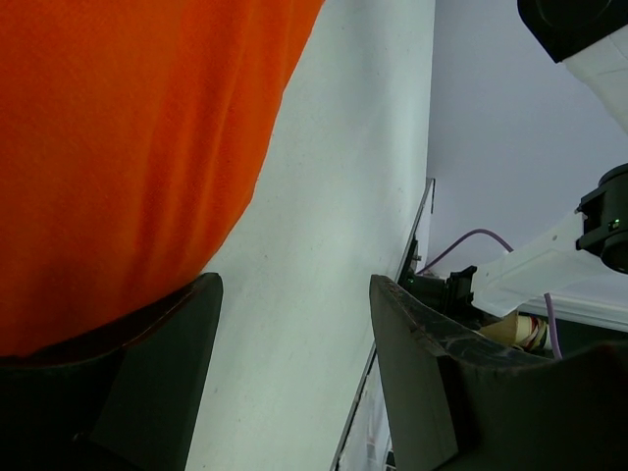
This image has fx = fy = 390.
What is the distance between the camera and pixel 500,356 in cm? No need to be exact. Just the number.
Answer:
7
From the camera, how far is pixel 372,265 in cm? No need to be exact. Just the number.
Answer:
42
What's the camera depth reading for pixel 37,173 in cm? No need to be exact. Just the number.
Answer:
8
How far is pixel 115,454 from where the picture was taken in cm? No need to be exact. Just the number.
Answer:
8
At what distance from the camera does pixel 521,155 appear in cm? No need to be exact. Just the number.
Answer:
71
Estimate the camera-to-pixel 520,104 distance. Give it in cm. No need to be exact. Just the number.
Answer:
66
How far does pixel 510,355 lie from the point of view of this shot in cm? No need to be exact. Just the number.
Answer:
7
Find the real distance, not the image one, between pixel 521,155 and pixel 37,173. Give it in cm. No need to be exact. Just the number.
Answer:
80
